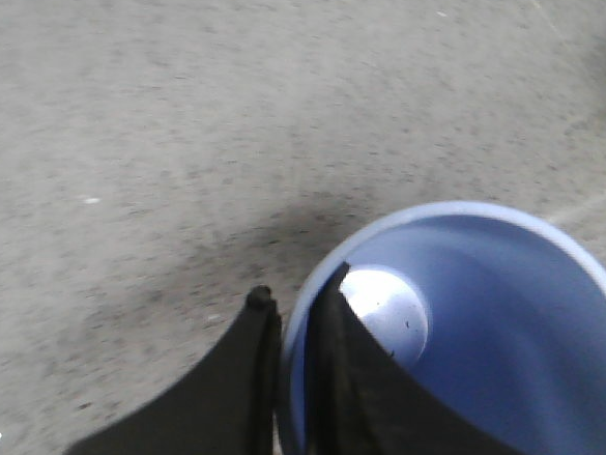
- camera to the surface at column 306, row 100 distance pls
- ~0.280 m
- I'd like the distance from the camera to the surface at column 455, row 123.
- ~0.279 m
- Does the surface at column 20, row 431 fall at a range of less than 0.2 m from the camera?
- no
- What's the range from the camera to the surface at column 547, row 217?
- ~0.267 m
- distance from camera to the surface at column 95, row 66?
- ~0.283 m
- Give the depth of the surface at column 497, row 52 relative to the camera.
- ~0.289 m
- For this image, is the surface at column 148, row 163 less than 0.4 m away from the camera?
- yes
